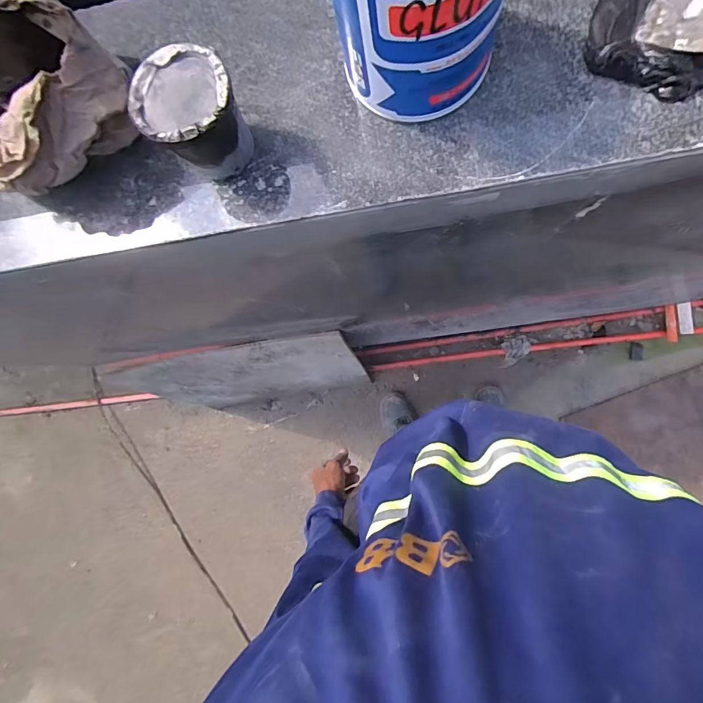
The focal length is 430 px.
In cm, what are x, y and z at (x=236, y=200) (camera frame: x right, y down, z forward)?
(-8.7, -11.4, 32.7)

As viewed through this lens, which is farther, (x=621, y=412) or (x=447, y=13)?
(x=621, y=412)

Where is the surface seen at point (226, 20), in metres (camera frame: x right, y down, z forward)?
(-0.098, -0.259, 0.338)

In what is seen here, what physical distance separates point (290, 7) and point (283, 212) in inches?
6.32

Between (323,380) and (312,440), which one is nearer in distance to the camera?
(323,380)

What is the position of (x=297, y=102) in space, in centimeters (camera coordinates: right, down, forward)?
(-4.1, -18.7, 32.5)

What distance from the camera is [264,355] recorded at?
40.28 inches

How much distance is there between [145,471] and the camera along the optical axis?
158.7 centimetres

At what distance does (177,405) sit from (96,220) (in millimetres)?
1307

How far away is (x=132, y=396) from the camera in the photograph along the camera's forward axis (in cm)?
160.9

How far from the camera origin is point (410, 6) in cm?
21.5

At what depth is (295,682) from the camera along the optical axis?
0.222 metres

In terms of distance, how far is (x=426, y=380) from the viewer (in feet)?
4.853

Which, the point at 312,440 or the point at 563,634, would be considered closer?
the point at 563,634

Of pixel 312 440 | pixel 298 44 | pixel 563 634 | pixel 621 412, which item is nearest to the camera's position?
pixel 563 634

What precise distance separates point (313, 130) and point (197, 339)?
126.7 centimetres

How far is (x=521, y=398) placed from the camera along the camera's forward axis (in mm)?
1398

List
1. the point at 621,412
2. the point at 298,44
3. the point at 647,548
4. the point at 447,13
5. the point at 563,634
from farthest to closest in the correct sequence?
the point at 621,412 > the point at 298,44 > the point at 647,548 > the point at 447,13 > the point at 563,634

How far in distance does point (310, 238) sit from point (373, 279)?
259 mm

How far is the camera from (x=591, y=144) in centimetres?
29.0

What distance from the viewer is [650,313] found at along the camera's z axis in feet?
4.429

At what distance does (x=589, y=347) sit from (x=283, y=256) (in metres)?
1.066

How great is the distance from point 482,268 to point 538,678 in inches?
52.88
